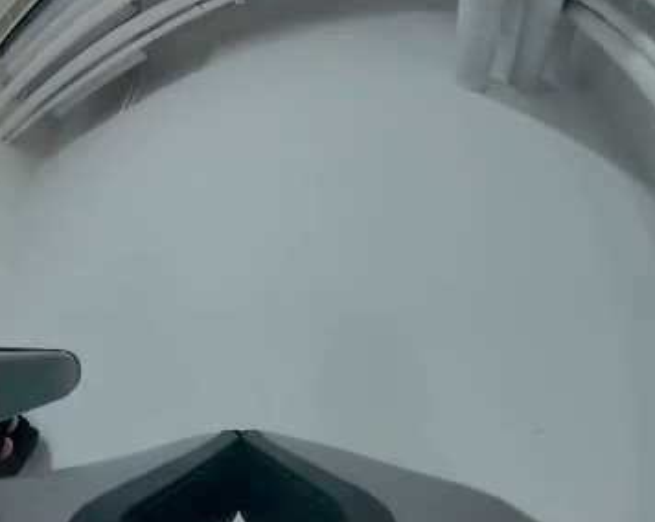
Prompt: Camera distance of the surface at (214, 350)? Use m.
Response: That's 0.607 m.

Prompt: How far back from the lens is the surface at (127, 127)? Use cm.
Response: I'd estimate 109.6 cm.

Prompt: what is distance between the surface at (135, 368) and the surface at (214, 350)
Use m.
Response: It comes to 0.268 m.

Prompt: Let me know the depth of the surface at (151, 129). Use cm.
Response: Roughly 103.4 cm from the viewpoint.

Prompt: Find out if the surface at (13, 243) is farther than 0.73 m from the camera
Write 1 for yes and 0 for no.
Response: 1

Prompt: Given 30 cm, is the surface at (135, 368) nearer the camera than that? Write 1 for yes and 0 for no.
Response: 0

